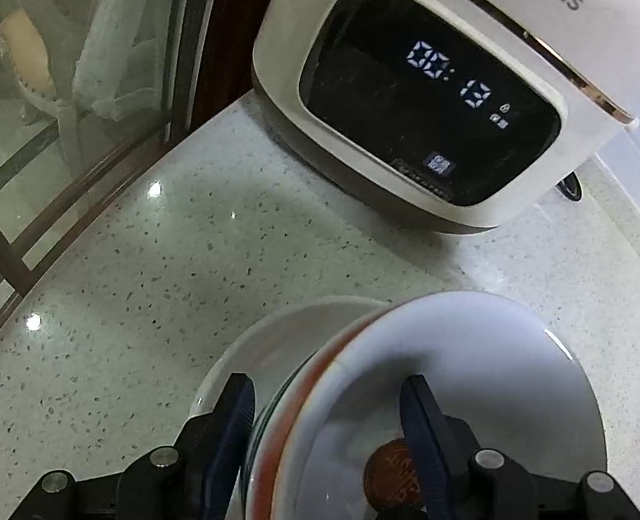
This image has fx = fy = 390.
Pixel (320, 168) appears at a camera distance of 0.197 m.
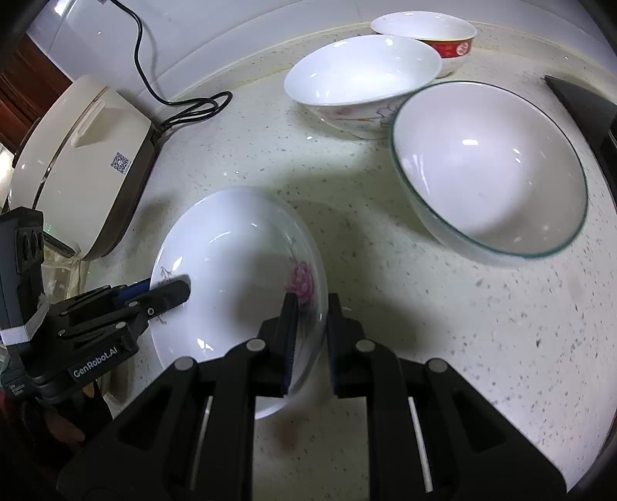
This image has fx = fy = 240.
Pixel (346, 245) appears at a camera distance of 0.140 m.
